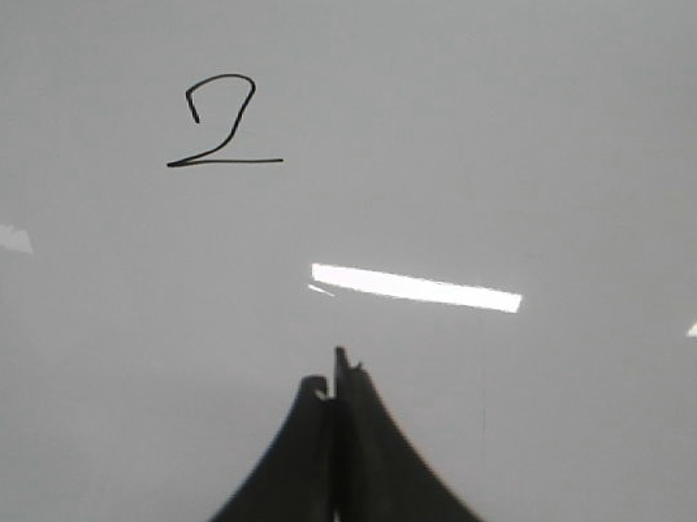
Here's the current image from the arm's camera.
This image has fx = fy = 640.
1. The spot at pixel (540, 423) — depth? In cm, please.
The spot at pixel (540, 423) sits about 35.8 centimetres away.
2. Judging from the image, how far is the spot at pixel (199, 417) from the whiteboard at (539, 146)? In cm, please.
They're about 24.9 centimetres apart.
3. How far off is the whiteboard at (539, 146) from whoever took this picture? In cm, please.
That's 37.6 centimetres.
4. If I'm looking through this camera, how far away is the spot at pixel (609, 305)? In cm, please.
The camera is 36.4 centimetres from the spot at pixel (609, 305).
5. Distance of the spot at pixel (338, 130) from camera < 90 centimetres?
yes
